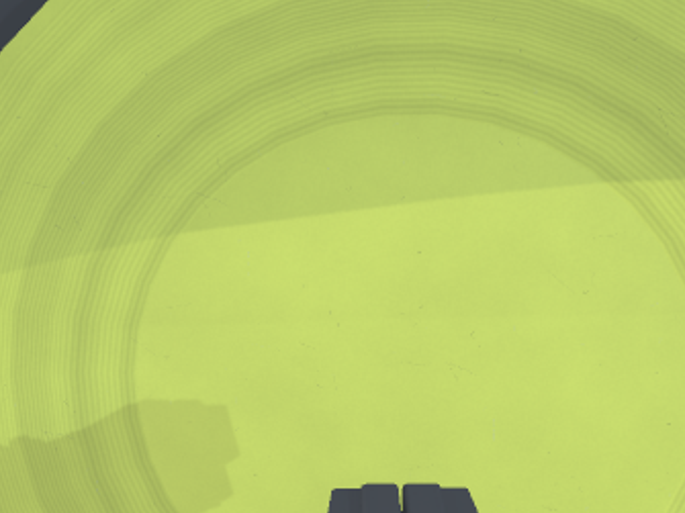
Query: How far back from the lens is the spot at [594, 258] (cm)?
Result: 18.9 centimetres
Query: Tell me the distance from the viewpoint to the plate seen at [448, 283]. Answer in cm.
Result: 19.3 centimetres
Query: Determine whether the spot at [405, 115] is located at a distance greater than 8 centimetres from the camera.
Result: yes
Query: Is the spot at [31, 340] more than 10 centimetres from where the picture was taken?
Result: yes
